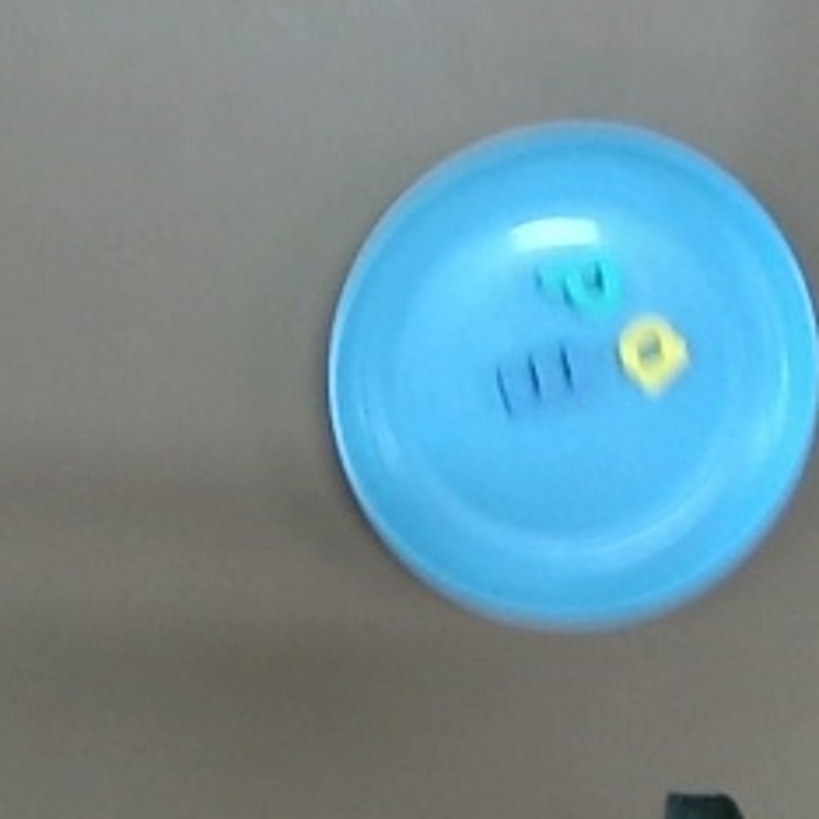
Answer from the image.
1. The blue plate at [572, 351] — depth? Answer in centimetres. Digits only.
55.3
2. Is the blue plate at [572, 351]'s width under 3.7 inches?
no
